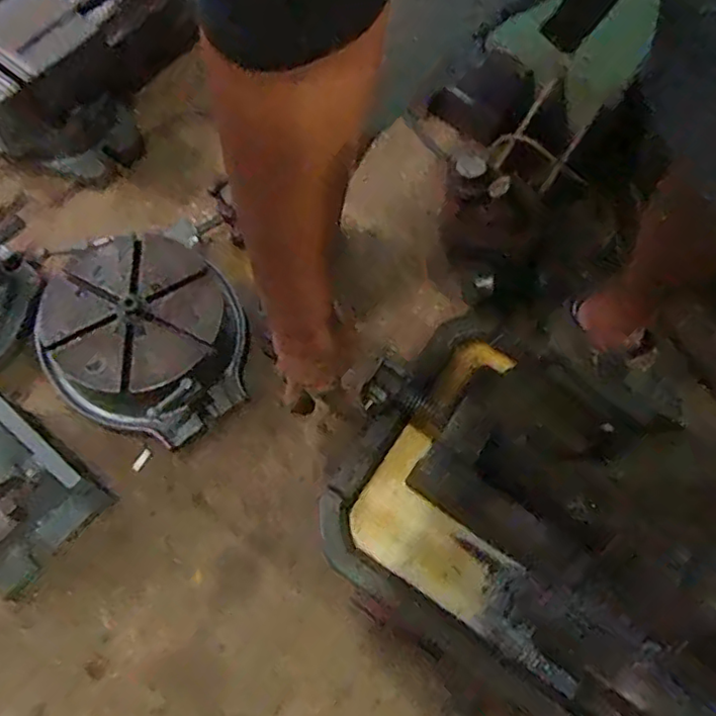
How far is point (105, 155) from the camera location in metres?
1.112

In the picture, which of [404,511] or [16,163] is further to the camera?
[16,163]

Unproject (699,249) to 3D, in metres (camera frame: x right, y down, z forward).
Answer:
(0.532, -0.170, 0.974)

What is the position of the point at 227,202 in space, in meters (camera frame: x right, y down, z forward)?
(-0.225, -0.266, 1.060)

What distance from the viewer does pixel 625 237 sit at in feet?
3.355

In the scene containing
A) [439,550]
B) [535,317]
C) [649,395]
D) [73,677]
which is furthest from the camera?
[535,317]

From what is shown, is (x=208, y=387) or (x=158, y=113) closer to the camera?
(x=208, y=387)

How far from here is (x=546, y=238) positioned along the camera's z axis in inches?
42.53

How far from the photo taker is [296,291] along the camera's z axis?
45.8 centimetres

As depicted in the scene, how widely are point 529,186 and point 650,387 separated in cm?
41.4

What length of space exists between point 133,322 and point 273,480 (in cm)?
30.3

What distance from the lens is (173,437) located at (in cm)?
90.8

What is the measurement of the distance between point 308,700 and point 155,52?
1092 millimetres

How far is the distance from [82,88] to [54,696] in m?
0.922

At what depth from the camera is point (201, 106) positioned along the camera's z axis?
117.7cm

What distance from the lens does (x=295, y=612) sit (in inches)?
34.05

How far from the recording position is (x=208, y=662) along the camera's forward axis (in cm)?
82.9

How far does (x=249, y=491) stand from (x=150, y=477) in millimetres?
144

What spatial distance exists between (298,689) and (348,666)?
7.1 cm

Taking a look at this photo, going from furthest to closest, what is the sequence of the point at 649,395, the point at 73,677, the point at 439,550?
1. the point at 649,395
2. the point at 73,677
3. the point at 439,550

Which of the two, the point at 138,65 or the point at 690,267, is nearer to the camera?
the point at 690,267

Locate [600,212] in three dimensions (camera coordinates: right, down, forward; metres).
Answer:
(0.407, -0.244, 1.048)

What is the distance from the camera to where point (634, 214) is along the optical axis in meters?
1.021
